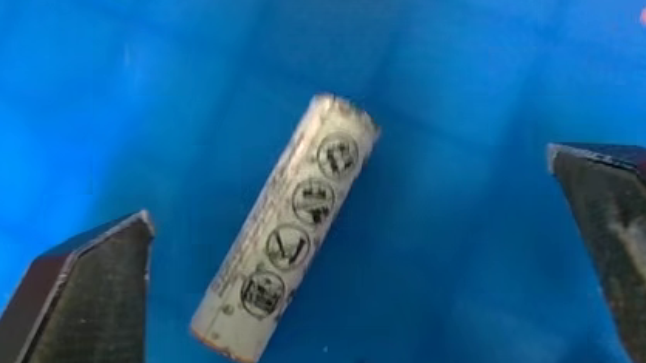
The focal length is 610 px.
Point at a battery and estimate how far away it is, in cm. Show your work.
Pixel: (295, 209)
Opposite edges: (218, 352), (353, 105)
Size in the image = √((353 - 218)² + (352 - 105)²) = 281 px
Actual size ≈ 5.3 cm
Distance = focal length · actual size / size in the image = 610 · 5.3 / 281 = 11.5 cm
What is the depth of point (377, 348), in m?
0.12
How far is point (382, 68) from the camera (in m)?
0.13
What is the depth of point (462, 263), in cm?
11.7
